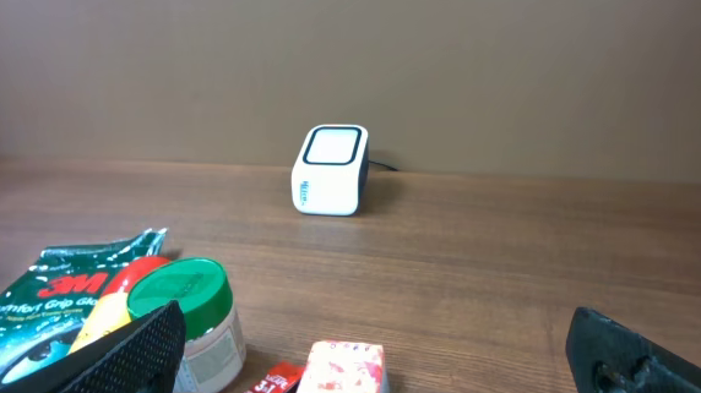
In the camera image, which way should you not move to go from the green lid toward the teal pack, left or right?
=> Right
False or true: from the camera, it is false that the small red packet seen at (283, 377) is right of the teal pack?
=> False
If I push the green lid from its left side, will it move toward the centre or away from the centre of the photo?
=> Toward the centre
Turn the image a quarter turn counterclockwise. Which of the small red packet seen at (283, 377) or the teal pack would then be further right?
=> The small red packet
